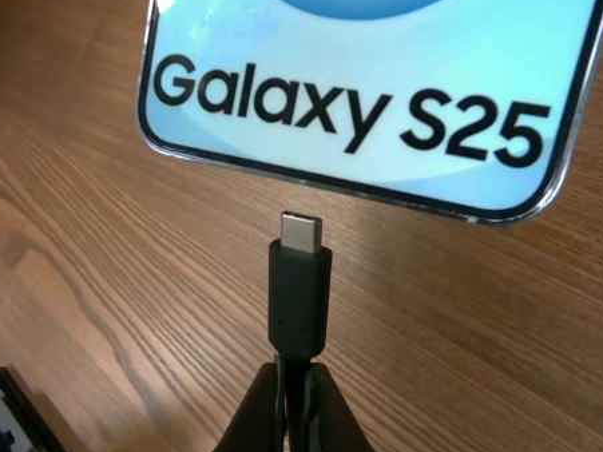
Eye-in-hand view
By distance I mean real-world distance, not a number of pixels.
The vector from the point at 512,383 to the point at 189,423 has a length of 24.1 cm.
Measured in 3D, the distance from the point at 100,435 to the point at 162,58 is 40.6 cm.
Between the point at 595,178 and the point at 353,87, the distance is 25.3 cm.
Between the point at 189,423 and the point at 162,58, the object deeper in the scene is the point at 189,423.
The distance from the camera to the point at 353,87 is 6.6 cm.
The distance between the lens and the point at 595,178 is 25.7 cm.
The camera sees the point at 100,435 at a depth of 38.3 cm.
